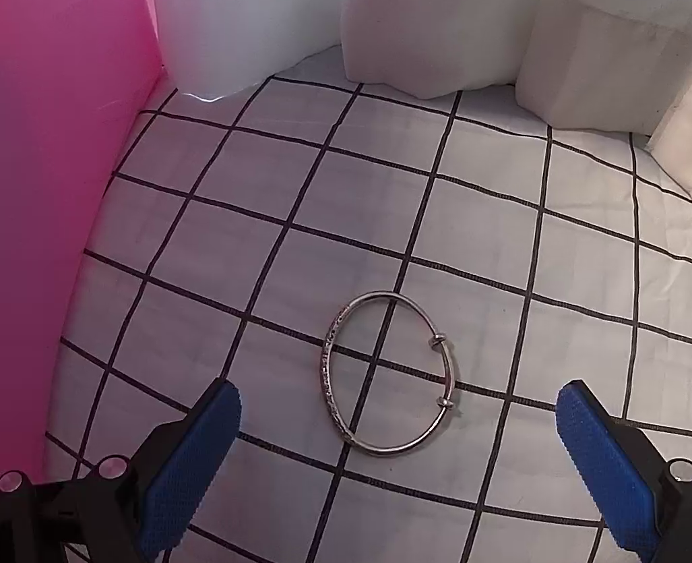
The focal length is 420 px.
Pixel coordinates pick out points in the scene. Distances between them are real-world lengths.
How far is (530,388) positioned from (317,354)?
74 millimetres

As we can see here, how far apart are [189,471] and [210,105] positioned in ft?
0.549

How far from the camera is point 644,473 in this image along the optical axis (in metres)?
0.060

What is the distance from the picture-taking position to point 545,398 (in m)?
0.126

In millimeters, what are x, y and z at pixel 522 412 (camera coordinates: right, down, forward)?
(58, 45, 125)

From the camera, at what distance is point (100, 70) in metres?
0.137

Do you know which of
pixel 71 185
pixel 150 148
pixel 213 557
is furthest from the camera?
pixel 150 148

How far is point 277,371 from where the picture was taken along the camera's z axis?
135 millimetres

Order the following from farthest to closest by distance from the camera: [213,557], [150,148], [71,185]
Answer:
1. [150,148]
2. [71,185]
3. [213,557]

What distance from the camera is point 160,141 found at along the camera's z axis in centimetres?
17.7

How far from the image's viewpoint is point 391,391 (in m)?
0.131

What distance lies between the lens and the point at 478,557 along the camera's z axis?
10.8cm

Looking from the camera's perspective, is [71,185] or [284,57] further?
[284,57]

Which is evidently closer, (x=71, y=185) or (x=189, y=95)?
(x=71, y=185)

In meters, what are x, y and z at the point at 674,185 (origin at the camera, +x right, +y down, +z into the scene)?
(0.163, -0.048, 0.156)

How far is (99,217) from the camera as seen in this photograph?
0.535 ft

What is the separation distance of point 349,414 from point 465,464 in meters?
0.041

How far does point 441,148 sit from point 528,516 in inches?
5.81

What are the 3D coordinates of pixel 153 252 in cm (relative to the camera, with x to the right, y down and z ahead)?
(-7.8, -1.1, 15.5)

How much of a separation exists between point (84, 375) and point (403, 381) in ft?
0.403

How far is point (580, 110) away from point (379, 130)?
0.095 m

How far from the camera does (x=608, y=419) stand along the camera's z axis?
0.079 m

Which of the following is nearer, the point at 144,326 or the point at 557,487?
the point at 557,487
